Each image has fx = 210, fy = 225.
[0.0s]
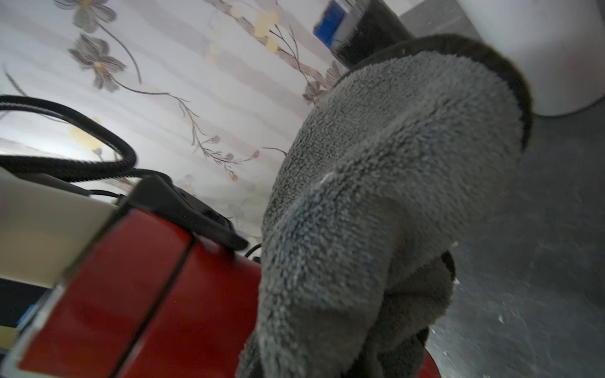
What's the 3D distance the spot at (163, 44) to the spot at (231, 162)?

~33.3 cm.

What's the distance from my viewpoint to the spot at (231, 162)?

~68.5 cm.

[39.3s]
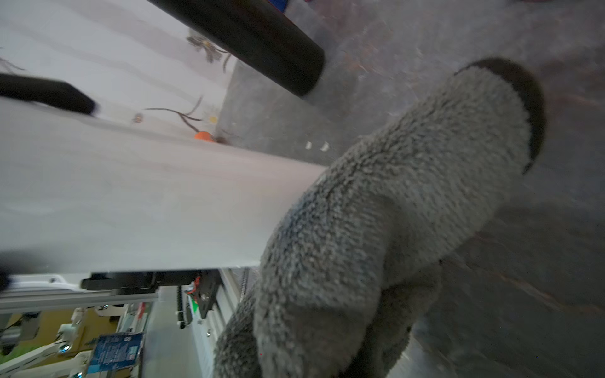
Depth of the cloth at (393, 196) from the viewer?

~5.9 cm.

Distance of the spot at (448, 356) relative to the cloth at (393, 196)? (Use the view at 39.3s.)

~11.1 cm.

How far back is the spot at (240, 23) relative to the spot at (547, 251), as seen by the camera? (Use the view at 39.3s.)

~10.7 cm.

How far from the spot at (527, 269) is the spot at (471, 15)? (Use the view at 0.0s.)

~22.2 cm.

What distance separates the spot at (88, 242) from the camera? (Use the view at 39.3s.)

~7.2 cm.

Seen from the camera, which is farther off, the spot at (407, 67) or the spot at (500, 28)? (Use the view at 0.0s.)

The spot at (500, 28).

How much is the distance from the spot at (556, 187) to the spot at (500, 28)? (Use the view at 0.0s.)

~15.2 cm.

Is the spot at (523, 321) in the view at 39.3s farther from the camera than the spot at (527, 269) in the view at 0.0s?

Nope.

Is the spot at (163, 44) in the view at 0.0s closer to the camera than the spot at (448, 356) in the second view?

Nope.

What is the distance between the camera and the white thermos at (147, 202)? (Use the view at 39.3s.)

~7.9 cm.

